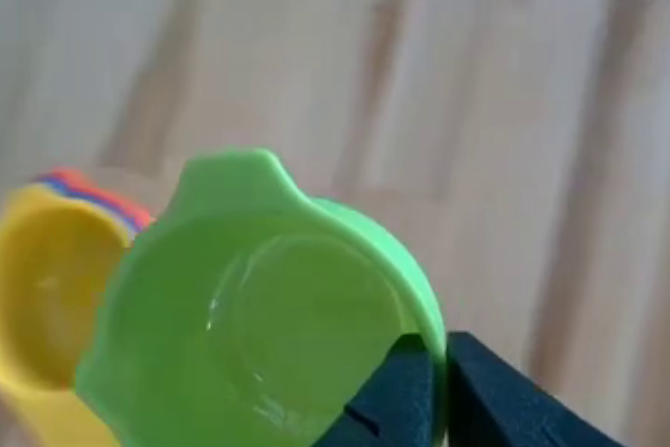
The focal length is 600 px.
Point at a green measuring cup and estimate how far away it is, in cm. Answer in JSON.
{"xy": [266, 294], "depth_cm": 12.4}
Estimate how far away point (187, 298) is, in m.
0.123
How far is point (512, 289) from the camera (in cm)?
25.8
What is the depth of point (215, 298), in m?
0.125
